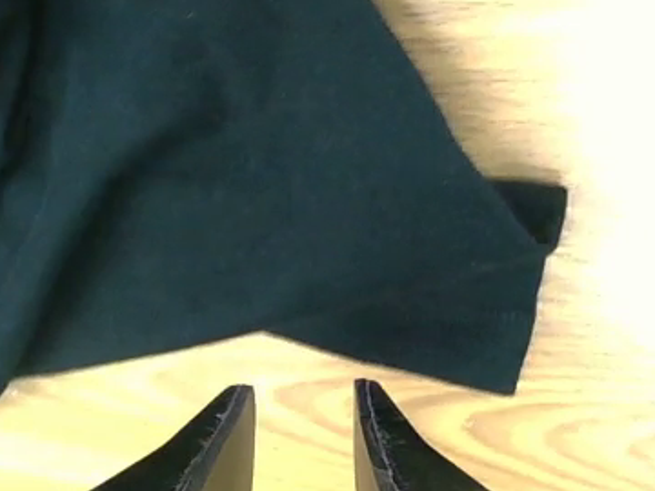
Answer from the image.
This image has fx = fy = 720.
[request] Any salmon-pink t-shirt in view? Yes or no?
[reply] No
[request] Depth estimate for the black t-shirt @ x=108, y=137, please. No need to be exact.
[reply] 171 mm
